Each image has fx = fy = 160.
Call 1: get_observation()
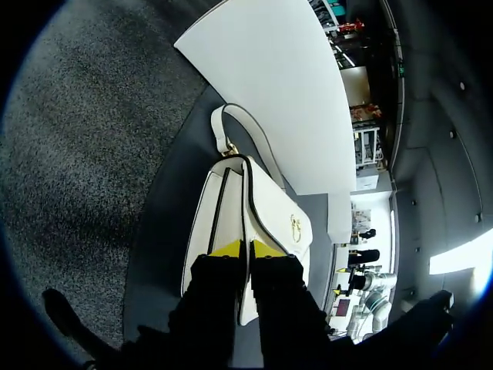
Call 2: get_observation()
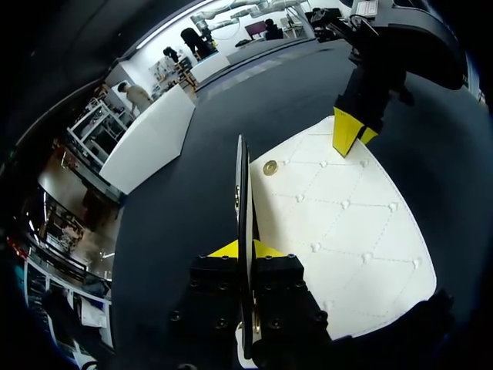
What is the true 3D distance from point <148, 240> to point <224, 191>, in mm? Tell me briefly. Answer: About 209 millimetres, straight-line.
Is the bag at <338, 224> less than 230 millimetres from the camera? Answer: yes
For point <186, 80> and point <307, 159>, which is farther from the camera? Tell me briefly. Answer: I think point <186, 80>.
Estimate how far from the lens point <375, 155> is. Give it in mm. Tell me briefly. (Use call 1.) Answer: The depth is 3274 millimetres.
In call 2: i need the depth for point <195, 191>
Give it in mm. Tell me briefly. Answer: Approximately 304 millimetres.
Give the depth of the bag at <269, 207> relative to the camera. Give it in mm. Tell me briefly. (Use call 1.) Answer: Estimated at 137 millimetres.
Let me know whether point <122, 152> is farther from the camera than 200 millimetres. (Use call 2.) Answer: yes
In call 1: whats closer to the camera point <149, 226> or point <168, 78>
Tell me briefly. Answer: The closer one is point <149, 226>.
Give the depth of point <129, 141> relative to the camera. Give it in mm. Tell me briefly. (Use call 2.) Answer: It's 362 millimetres away.
